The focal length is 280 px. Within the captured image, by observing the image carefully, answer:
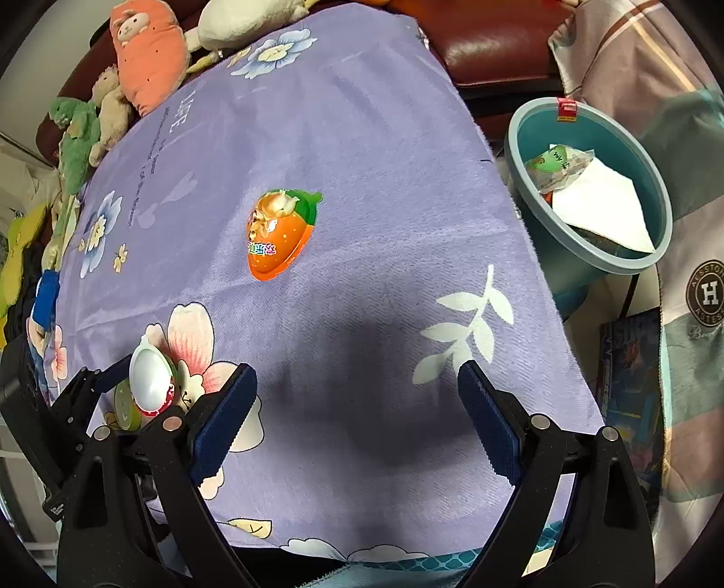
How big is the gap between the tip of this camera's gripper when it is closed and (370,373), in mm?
26

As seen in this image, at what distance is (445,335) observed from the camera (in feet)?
0.480

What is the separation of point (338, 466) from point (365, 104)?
0.274 meters

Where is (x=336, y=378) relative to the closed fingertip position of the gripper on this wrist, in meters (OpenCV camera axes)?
(-0.013, 0.014, 0.027)

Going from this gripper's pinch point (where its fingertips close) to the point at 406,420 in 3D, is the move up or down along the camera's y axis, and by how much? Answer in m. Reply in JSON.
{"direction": "down", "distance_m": 0.035}

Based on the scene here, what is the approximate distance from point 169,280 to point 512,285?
0.905 feet

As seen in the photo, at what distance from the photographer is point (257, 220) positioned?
17.2 centimetres

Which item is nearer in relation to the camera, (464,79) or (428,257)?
(428,257)

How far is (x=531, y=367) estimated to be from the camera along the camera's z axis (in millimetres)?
129

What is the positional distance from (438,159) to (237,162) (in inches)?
7.17

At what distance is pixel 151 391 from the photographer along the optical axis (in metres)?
0.180

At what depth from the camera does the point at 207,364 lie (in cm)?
18.4

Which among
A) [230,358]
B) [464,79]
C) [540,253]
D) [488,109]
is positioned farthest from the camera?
[488,109]

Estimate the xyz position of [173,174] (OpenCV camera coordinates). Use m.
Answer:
(-0.226, -0.144, 0.265)

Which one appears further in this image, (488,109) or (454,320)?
(488,109)

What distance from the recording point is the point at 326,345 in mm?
163

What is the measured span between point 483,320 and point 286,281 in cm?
12.5

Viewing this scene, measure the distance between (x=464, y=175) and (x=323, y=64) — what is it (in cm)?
22.7

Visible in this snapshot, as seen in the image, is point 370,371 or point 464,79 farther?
point 464,79

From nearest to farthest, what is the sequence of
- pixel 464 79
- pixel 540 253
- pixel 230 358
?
pixel 230 358, pixel 540 253, pixel 464 79

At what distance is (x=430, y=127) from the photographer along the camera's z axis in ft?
0.592

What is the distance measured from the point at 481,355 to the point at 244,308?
0.512 ft

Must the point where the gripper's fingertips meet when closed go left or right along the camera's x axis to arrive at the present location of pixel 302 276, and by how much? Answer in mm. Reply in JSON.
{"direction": "left", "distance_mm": 37}

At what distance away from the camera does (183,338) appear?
19.6 cm

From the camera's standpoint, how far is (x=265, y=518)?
0.469 feet

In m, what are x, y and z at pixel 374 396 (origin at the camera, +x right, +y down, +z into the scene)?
(0.010, 0.059, 0.149)

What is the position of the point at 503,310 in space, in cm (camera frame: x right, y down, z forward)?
(8.2, 1.1, 14.1)
